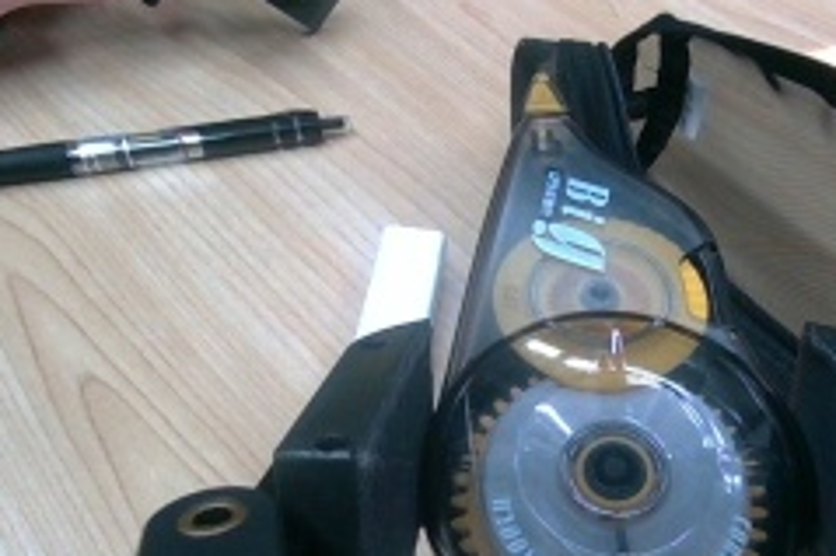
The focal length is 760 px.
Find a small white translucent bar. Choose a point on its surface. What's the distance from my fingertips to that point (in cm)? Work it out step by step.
Where the fingertips would meet: pixel (597, 393), depth: about 11.2 cm
Small white translucent bar: pixel (407, 264), depth: about 22.7 cm
Forward = object depth - fingertip depth = 22.7 - 11.2 = 11.5 cm
Right of the fingertips: about -4.8 cm
Down from the fingertips: about -3.2 cm
Distance = sqrt(forward^2 + right^2 + down^2) = sqrt(11.5^2 + (-4.8)^2 + (-3.2)^2) = 12.9 cm
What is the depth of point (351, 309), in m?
0.24
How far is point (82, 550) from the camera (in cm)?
18.4
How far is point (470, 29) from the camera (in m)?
0.35
